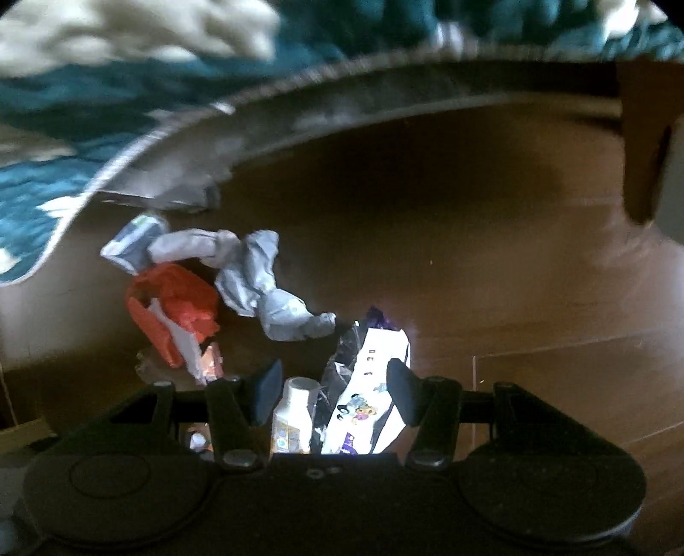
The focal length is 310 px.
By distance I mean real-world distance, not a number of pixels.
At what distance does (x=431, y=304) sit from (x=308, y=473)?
26.9 cm

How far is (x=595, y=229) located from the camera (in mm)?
238

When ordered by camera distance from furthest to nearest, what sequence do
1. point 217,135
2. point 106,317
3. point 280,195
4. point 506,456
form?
point 106,317
point 280,195
point 217,135
point 506,456

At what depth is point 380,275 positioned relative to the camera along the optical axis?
1.038 ft

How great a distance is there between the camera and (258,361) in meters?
0.377

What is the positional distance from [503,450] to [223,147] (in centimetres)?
26.5

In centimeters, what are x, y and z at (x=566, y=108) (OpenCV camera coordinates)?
(24.2, -19.0, 22.9)

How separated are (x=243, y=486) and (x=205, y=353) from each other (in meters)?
0.341

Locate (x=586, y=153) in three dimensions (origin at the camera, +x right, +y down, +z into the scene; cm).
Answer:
(25.8, -14.0, 23.0)

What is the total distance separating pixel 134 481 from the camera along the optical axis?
1.65 inches

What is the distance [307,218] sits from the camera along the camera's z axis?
33.6 cm

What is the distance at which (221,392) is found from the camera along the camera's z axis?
8.4 centimetres

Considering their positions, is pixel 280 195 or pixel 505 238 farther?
pixel 280 195

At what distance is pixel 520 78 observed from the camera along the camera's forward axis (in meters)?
0.143

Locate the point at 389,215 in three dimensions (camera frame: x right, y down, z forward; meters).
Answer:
(0.052, -0.073, 0.308)

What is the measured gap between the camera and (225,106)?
0.440 ft

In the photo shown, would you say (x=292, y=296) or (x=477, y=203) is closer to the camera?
(x=477, y=203)

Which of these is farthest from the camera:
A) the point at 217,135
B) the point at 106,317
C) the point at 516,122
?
the point at 106,317

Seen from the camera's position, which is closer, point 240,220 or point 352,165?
point 352,165

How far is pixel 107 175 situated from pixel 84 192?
0.085 ft

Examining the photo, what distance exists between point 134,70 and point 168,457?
0.371ft

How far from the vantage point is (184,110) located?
4.68 inches

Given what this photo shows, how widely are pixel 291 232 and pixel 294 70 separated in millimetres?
240
